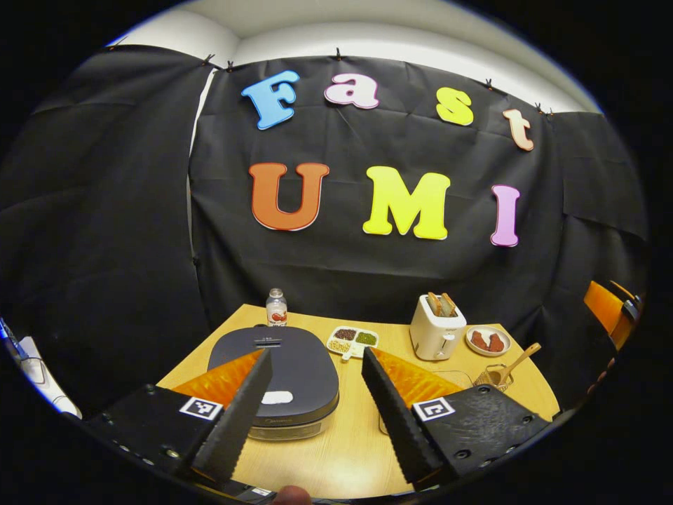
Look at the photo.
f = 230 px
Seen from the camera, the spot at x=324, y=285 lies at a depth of 0.88 metres.
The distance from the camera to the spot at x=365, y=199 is 0.82 metres.
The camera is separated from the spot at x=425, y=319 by 0.57 metres.
